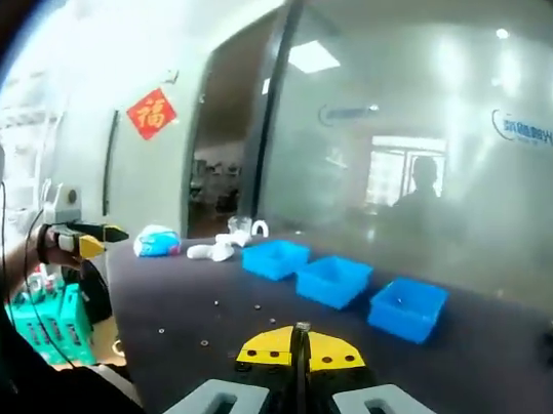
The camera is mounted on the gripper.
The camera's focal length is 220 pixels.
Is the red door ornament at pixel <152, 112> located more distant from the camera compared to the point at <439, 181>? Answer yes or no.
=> yes
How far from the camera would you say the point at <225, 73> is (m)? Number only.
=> 1.448
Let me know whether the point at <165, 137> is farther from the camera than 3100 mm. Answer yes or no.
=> no
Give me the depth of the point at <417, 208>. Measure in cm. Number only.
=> 56.0
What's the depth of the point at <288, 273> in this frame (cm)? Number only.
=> 52.5
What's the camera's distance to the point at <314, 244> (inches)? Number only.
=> 33.0
